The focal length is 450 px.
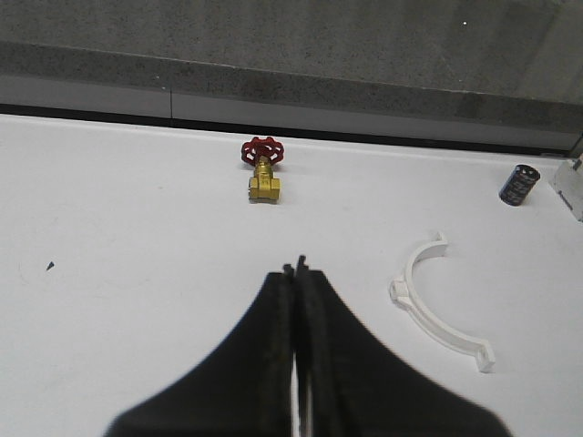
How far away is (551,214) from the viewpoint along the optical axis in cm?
57.9

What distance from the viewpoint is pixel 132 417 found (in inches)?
2.29

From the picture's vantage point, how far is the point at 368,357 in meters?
0.079

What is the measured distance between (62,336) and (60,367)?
0.027m

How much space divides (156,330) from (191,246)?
96mm

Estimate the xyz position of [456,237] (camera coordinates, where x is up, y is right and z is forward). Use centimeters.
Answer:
(-4.5, 19.1, 52.1)

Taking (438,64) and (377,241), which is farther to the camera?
(438,64)

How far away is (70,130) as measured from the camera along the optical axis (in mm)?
552

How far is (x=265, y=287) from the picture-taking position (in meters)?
0.115

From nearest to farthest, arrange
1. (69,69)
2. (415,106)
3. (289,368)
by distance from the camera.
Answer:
(289,368)
(69,69)
(415,106)

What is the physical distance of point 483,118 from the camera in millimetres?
627

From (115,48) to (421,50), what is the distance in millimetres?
380

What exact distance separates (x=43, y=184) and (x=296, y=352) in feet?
1.499

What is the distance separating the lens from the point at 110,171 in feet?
1.674

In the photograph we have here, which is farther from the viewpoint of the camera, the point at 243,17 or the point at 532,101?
the point at 532,101

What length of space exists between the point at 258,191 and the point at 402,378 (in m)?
0.435

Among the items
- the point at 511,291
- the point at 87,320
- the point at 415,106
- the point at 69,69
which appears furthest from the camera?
the point at 415,106

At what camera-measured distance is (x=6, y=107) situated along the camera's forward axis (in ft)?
1.834

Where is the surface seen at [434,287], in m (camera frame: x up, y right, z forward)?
(-0.091, 0.145, 0.460)

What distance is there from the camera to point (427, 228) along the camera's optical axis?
0.524 meters

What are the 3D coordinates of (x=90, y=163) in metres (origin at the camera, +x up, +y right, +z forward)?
(0.040, -0.231, 0.515)

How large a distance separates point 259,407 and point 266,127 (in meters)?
0.566

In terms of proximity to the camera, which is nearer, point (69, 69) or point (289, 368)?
point (289, 368)
